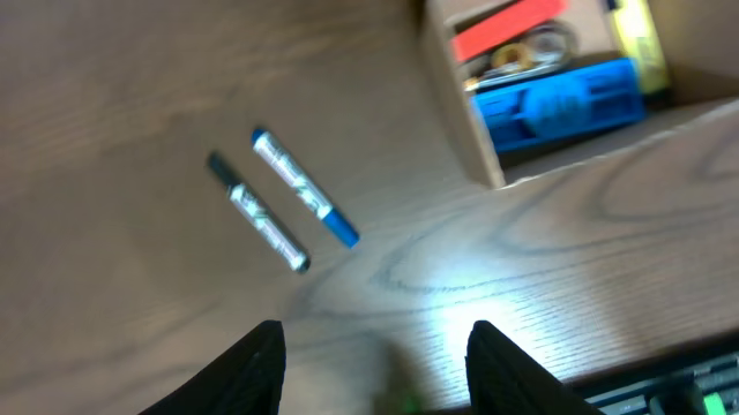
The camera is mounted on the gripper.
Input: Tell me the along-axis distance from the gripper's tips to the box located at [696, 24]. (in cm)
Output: approx. 23.4 cm
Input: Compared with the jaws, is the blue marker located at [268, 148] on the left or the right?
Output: left
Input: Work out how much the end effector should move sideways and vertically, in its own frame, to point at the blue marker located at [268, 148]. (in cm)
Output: 9.4 cm left / 2.8 cm down
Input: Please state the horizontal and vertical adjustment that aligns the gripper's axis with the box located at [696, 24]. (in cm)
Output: 23.8 cm right / 7.3 cm up
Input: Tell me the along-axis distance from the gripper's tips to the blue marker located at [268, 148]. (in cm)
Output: approx. 25.9 cm
